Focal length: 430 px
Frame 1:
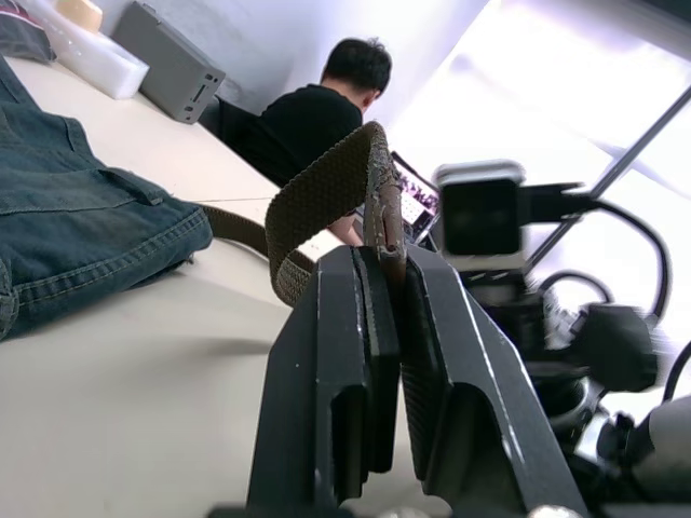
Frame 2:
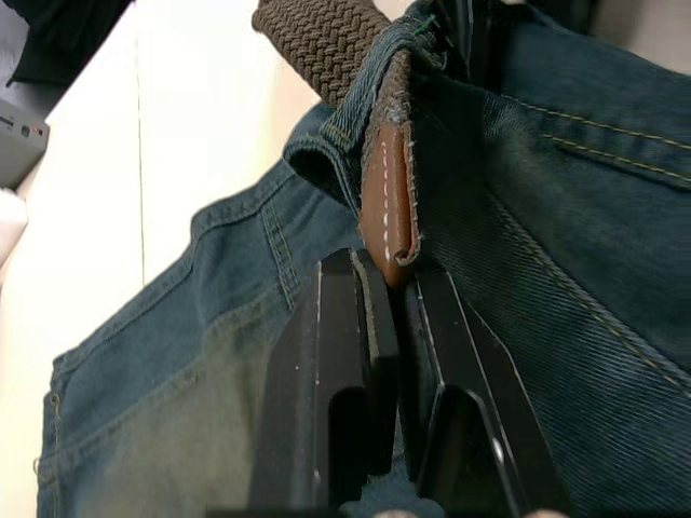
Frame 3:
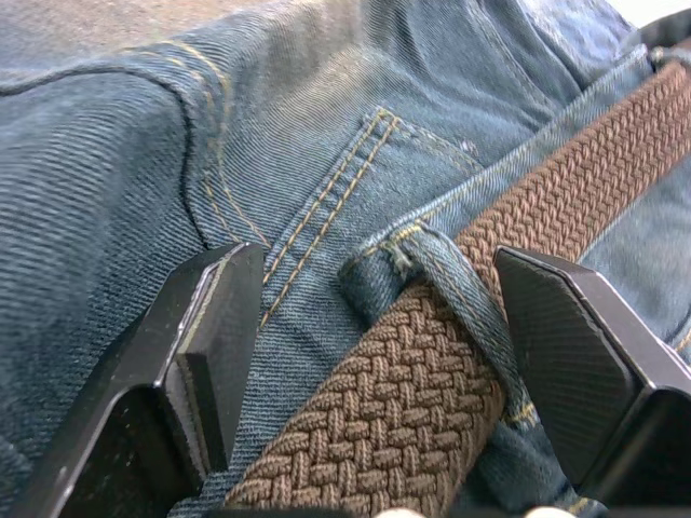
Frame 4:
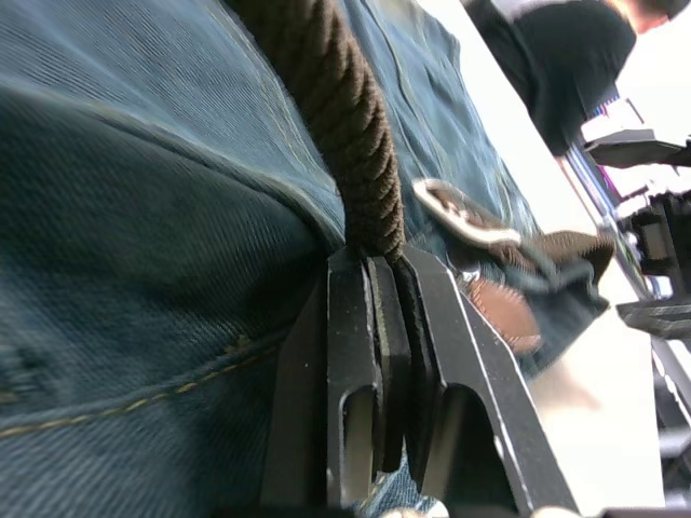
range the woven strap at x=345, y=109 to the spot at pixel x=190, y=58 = 7.4 cm
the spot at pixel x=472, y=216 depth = 18.9 cm
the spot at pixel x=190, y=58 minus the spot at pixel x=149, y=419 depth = 4.9 cm
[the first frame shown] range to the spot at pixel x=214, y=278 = 36.1 cm
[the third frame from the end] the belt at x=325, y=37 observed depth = 15.7 cm
